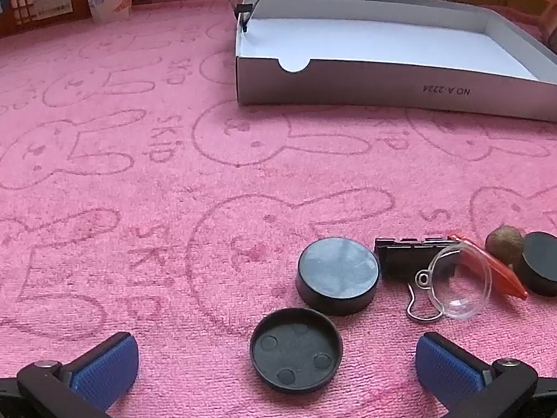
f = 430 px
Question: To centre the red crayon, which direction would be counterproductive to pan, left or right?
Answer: Left.

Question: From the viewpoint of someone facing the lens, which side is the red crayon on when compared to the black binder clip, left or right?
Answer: Left.

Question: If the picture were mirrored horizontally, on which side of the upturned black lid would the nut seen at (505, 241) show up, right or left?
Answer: Left.

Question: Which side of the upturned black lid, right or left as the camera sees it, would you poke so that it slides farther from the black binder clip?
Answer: Right.

